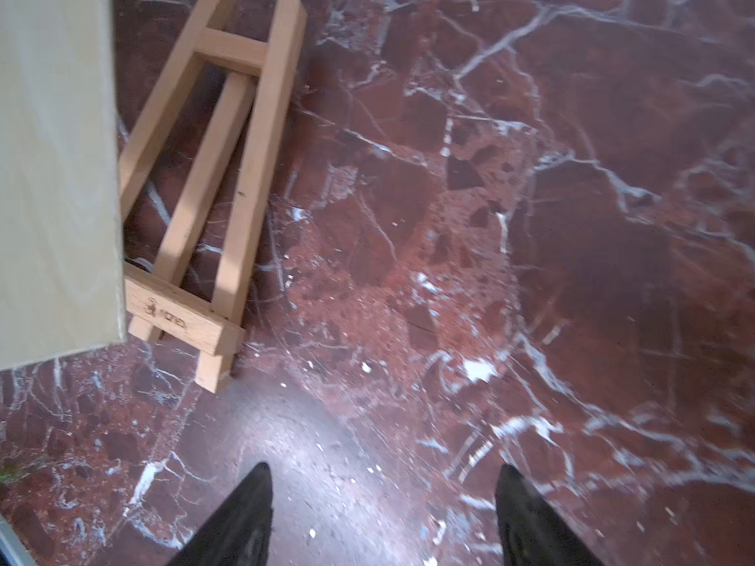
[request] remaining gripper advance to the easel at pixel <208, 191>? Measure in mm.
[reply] 208 mm.
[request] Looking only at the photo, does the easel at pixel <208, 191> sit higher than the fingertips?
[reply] Yes.
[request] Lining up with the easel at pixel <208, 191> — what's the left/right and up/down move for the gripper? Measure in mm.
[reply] 142 mm to the left and 38 mm up.
